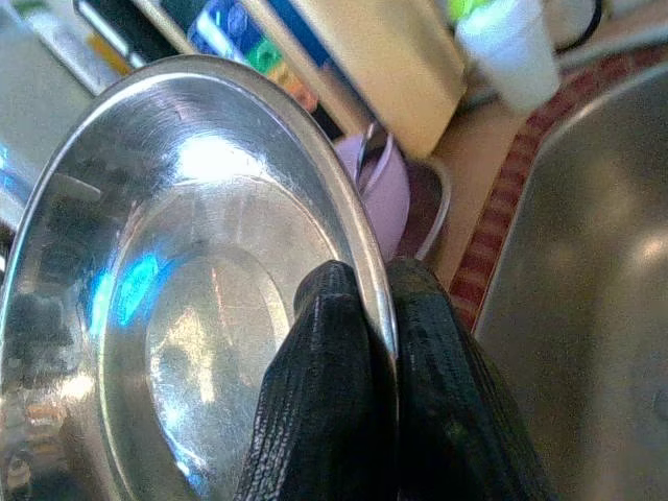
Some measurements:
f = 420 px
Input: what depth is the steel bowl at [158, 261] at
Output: 6.5 inches
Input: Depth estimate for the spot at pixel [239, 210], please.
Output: 5.5 inches
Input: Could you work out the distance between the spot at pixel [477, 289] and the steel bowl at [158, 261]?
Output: 6.3 inches
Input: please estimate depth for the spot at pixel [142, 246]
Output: 6.6 inches
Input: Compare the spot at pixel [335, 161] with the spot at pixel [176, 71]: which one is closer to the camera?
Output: the spot at pixel [335, 161]
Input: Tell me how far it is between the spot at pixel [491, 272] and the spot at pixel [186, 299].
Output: 6.4 inches
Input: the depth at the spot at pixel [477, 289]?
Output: 8.9 inches
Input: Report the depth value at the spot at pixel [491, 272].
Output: 9.1 inches
